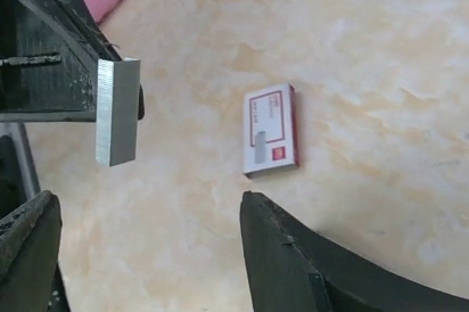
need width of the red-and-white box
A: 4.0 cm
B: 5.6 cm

A: 4.0 cm

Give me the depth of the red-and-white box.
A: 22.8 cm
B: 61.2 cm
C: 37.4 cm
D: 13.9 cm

C: 37.4 cm

